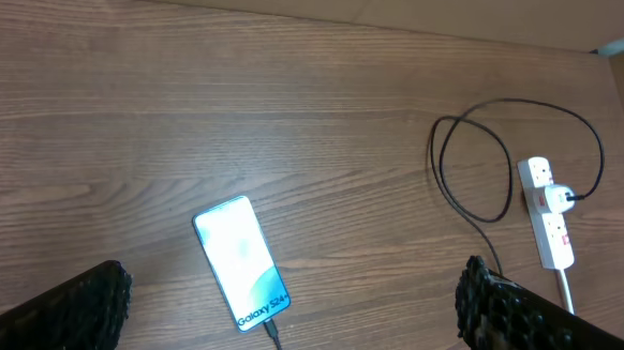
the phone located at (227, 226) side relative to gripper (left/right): left
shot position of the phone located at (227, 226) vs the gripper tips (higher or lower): higher
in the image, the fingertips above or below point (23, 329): above
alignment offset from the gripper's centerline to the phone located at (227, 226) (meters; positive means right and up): -0.09, -0.21
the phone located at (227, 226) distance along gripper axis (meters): 0.29
